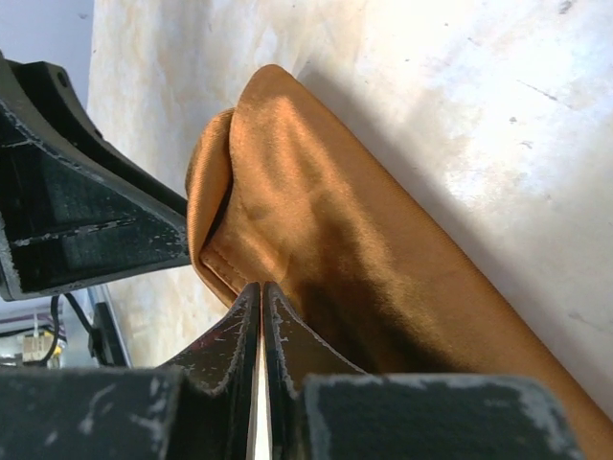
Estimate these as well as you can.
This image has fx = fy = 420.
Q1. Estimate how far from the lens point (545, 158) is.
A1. About 0.091 m.

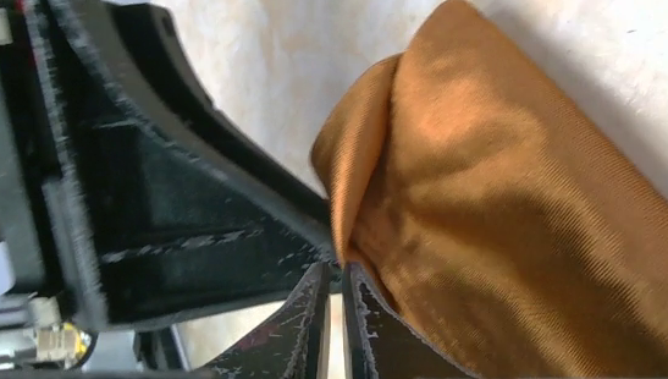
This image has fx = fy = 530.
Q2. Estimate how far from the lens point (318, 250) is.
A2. About 0.168 m.

